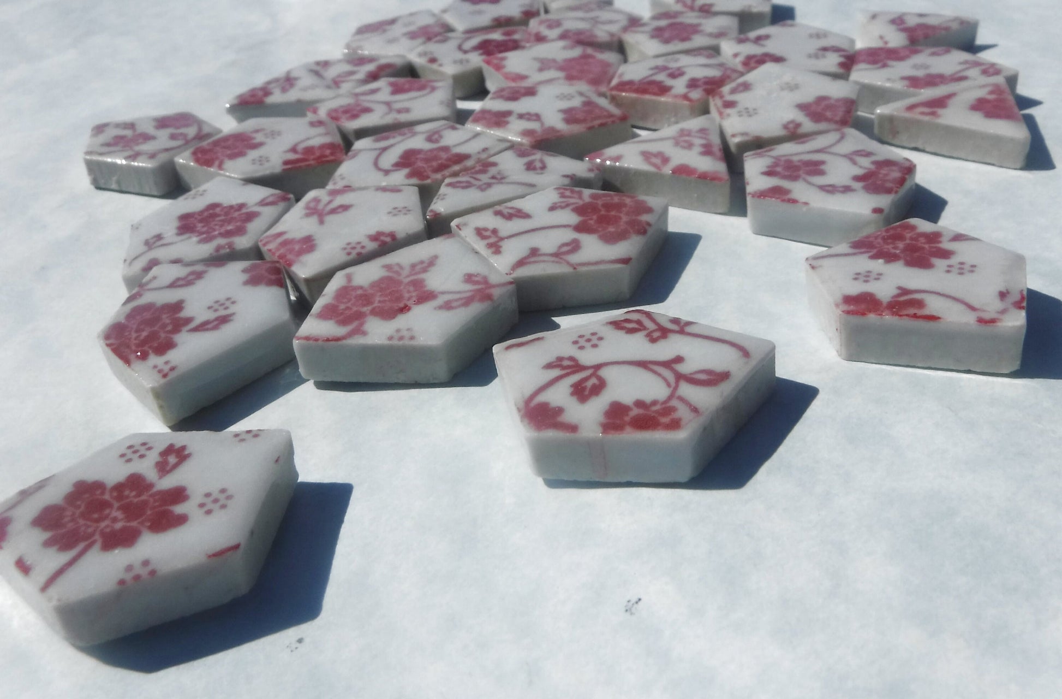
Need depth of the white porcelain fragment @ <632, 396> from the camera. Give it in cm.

11.9 centimetres

